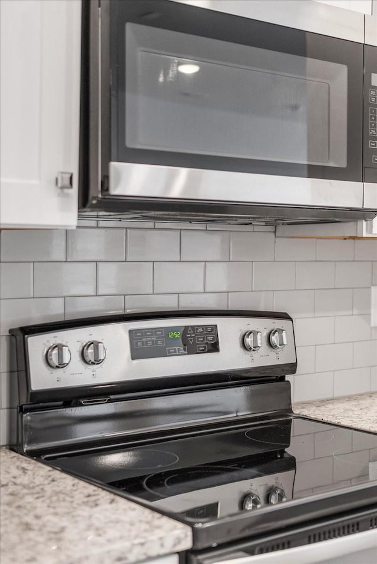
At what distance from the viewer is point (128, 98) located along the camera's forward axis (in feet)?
4.08

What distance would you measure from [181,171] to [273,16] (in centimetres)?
41

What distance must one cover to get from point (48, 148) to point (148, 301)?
0.58 meters

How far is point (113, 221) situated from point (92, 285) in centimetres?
16

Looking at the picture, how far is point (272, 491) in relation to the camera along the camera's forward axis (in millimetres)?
1263

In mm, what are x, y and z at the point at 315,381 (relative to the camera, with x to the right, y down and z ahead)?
(379, 296, 2055)

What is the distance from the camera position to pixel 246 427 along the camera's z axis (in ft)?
5.68

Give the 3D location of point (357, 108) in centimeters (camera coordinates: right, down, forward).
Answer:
(38, -39, 154)

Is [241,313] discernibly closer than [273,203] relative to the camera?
No

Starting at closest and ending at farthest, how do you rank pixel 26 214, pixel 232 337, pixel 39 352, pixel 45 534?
pixel 45 534, pixel 26 214, pixel 39 352, pixel 232 337

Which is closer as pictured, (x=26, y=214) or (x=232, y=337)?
(x=26, y=214)

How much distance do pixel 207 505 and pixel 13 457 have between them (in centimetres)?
47

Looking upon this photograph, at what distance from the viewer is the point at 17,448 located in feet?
4.84

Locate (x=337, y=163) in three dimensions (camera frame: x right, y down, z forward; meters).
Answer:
(0.33, -0.26, 1.52)

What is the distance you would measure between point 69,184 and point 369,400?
1256mm

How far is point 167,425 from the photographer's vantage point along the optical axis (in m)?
1.65

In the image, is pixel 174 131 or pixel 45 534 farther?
pixel 174 131

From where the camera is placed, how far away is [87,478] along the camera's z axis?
1288mm

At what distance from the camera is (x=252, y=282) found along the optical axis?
6.30ft

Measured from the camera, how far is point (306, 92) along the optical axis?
1.47 metres

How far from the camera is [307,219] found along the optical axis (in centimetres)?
167

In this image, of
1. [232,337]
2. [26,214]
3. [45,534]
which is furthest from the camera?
[232,337]

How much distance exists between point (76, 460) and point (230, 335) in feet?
1.70
